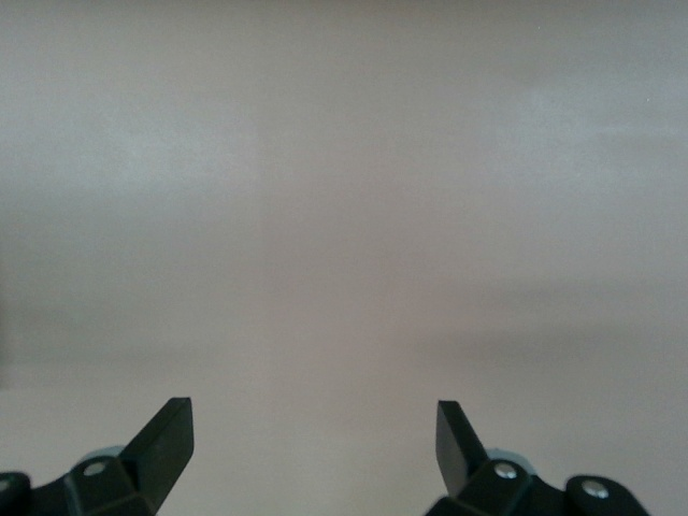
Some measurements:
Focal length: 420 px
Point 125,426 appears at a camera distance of 61.5 centimetres.
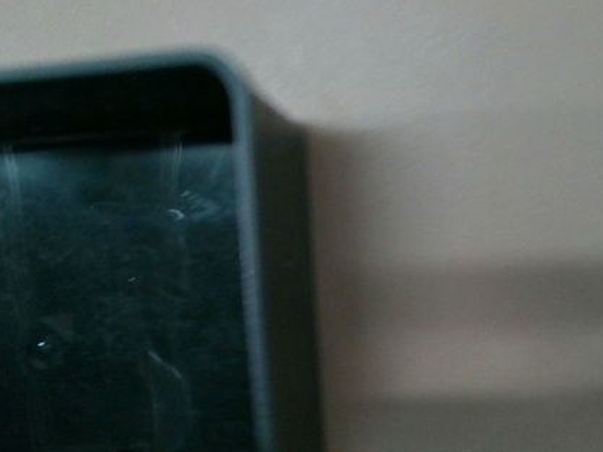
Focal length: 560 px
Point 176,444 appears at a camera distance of 29.5 centimetres.
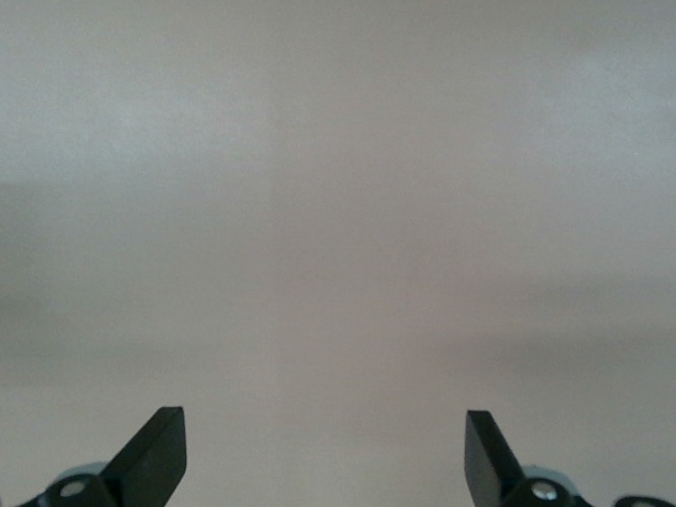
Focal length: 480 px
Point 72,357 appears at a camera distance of 61.9 centimetres.
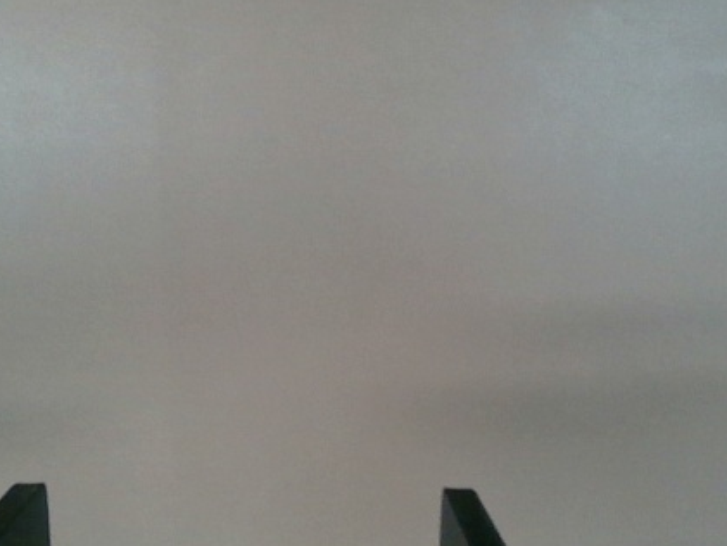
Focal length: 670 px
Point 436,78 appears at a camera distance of 56.8 centimetres.
